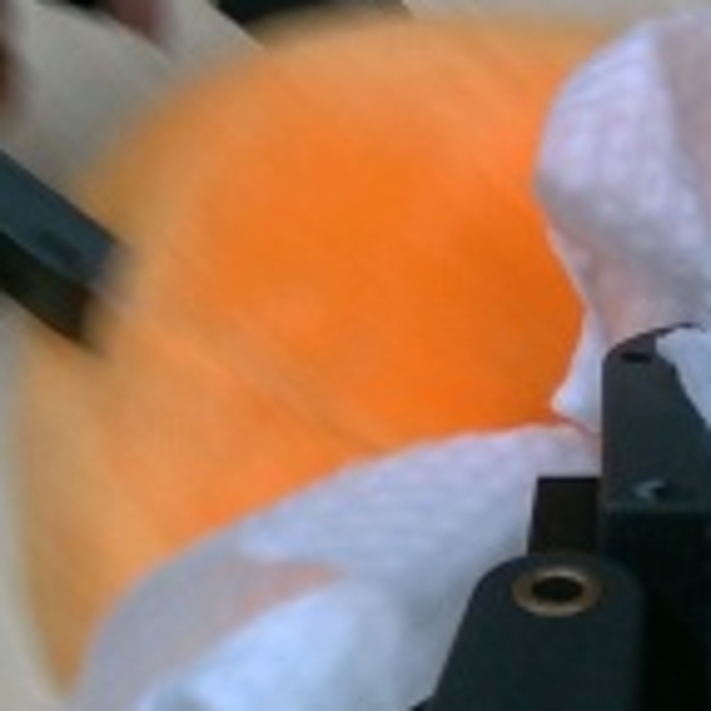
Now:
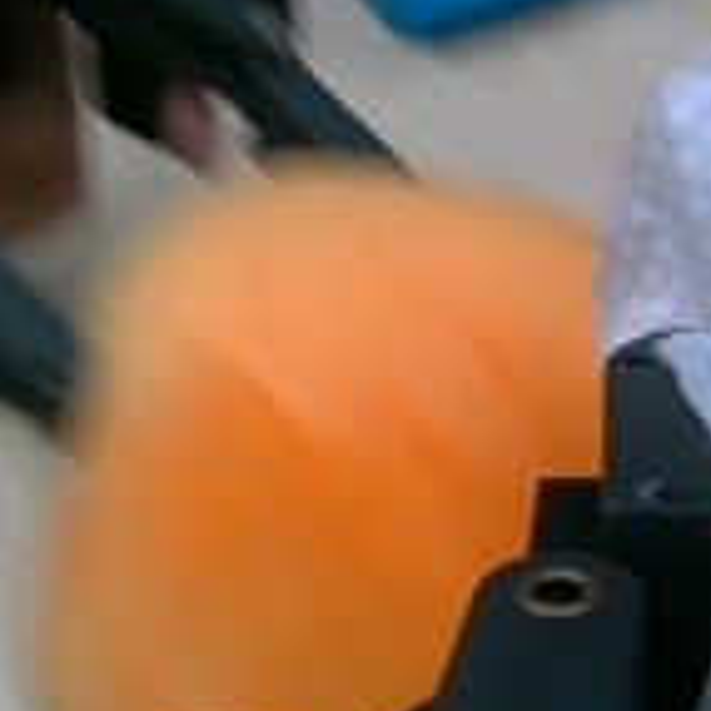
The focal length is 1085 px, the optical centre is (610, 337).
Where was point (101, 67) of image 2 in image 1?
moved
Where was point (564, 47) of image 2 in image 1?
out of view
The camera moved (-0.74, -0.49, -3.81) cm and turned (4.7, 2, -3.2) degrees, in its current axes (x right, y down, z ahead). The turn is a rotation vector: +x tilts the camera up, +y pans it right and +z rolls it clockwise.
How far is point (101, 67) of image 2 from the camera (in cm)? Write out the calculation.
Match in image 1: it moved, so can't triangulate
Depth by eye ≈ 21.3 cm
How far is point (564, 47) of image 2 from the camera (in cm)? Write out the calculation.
Match in image 1: out of view, so can't triangulate
Depth by eye ≈ 38.5 cm
